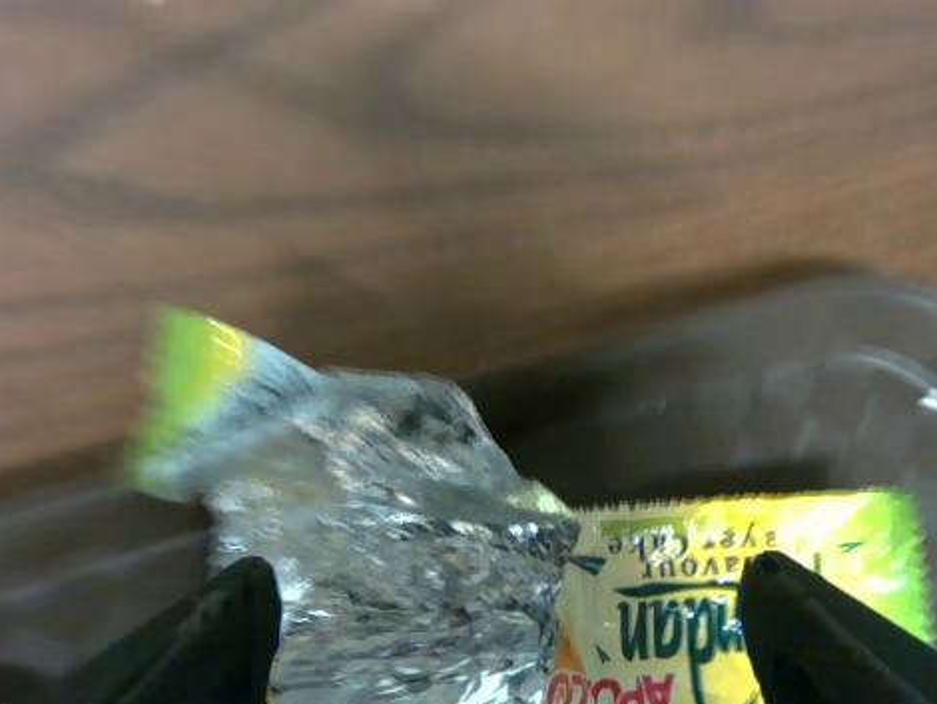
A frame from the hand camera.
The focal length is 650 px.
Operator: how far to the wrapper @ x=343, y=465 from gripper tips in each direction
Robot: left 3.0 centimeters, up 0.2 centimeters and forward 2.8 centimeters
